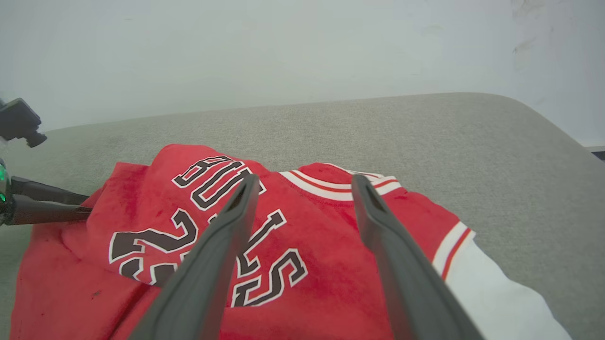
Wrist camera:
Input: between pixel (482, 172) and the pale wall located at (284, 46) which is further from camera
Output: the pale wall located at (284, 46)
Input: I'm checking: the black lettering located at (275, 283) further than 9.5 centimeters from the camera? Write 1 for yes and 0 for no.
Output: 1
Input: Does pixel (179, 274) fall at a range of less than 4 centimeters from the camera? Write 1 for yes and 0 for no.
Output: 0
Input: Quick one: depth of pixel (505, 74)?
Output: about 52.9 centimeters
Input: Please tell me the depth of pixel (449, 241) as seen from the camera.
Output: about 18.7 centimeters
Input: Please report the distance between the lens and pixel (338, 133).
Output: about 32.4 centimeters
